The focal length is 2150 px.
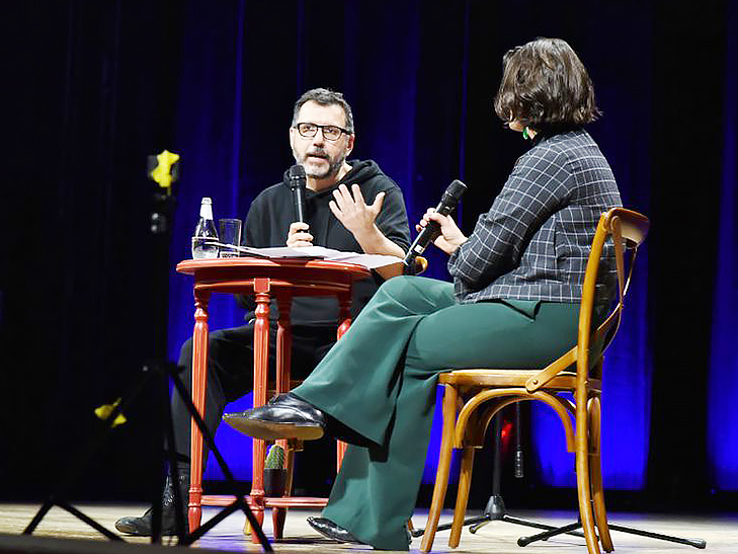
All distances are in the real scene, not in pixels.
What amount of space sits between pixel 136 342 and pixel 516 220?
172 inches

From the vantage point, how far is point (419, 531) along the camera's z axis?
515 centimetres

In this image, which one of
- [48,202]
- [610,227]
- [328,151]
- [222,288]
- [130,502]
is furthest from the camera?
[48,202]

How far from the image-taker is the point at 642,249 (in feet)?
26.8

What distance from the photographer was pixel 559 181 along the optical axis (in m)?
4.17

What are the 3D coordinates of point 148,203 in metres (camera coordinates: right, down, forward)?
(-0.87, -0.29, 8.48)

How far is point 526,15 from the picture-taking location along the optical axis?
826 centimetres

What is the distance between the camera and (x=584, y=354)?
12.8 ft

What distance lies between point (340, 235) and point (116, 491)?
93.7 inches

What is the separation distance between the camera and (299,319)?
5.77m

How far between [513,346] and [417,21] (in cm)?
419

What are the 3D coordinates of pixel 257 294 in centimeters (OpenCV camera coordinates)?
(-24, 4, 462)

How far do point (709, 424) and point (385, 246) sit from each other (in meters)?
2.98

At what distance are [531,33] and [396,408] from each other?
428cm

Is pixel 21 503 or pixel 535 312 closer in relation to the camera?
pixel 535 312

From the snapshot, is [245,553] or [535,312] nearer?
[245,553]

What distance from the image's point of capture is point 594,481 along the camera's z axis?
13.8 feet

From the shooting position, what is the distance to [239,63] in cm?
830

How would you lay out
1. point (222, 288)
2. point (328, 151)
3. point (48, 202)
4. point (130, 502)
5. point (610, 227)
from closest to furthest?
point (610, 227) → point (222, 288) → point (328, 151) → point (130, 502) → point (48, 202)

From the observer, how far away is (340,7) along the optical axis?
8227mm

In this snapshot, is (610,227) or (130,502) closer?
(610,227)

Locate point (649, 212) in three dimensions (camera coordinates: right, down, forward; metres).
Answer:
(1.06, -0.25, 8.13)

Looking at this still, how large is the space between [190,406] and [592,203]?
1.48 meters
